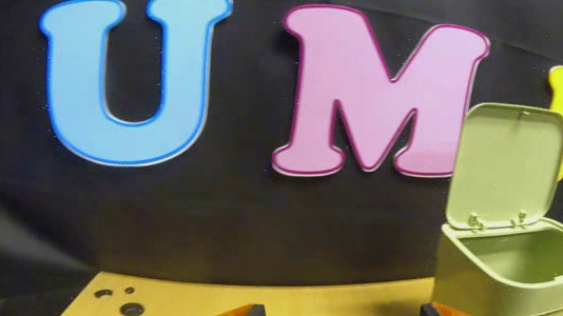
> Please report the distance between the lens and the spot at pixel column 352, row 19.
Around 44.6 centimeters
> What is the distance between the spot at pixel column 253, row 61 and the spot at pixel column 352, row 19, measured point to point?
Around 16.0 centimeters
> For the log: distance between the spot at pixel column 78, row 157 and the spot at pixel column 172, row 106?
Around 19.5 centimeters
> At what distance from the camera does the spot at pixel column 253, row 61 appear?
Around 45.9 centimeters
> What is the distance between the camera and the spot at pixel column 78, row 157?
Around 48.3 centimeters
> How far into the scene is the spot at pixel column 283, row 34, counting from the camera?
Around 45.0 centimeters
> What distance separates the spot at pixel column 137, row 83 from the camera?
Around 45.3 centimeters
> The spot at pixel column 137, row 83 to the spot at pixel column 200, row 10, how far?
Around 14.8 centimeters
